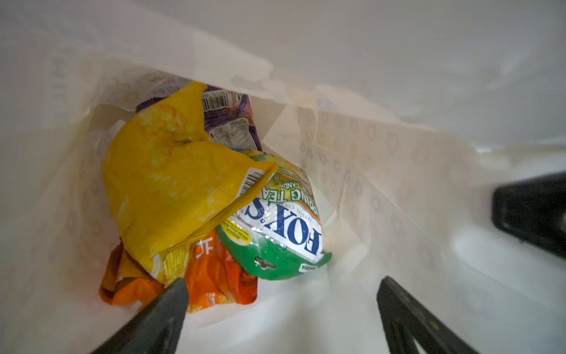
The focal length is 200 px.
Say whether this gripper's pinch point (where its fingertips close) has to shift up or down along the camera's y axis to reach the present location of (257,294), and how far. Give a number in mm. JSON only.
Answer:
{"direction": "down", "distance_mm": 49}

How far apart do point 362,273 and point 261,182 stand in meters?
0.13

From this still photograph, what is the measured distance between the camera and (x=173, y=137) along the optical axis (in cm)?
14.3

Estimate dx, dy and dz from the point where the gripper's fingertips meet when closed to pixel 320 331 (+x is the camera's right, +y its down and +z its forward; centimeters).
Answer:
(3.0, 6.6, 6.1)

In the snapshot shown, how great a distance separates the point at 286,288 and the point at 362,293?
6.7 cm

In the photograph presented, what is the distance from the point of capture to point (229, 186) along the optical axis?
0.13 m

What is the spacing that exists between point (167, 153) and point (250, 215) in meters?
0.07

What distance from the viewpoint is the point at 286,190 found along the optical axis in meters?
0.17

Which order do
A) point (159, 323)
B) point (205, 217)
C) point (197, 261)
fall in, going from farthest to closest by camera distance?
point (197, 261), point (205, 217), point (159, 323)

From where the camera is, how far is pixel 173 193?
0.13 m

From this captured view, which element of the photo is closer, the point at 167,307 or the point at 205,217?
the point at 167,307

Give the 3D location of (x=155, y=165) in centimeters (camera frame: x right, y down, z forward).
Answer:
(-8.5, -0.5, 13.5)

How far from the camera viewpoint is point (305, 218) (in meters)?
0.17

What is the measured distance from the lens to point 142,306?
0.13 m

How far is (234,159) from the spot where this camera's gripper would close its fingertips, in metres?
0.08

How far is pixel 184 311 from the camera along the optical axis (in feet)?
0.30

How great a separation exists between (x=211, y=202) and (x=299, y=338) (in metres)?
0.12

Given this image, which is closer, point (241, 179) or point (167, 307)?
point (167, 307)

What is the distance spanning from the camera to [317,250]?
0.17 m

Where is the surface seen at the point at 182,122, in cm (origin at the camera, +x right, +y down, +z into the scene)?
(-7.4, -3.5, 14.8)

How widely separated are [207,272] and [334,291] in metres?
0.11

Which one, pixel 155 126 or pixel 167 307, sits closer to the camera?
pixel 167 307

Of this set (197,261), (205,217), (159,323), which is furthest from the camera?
(197,261)

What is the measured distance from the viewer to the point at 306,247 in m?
0.16

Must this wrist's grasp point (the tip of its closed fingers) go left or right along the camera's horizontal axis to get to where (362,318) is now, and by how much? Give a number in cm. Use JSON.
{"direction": "right", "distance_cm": 6.5}

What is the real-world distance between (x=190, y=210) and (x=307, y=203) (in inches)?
3.78

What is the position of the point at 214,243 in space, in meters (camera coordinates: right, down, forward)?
(-0.052, 0.052, 0.155)
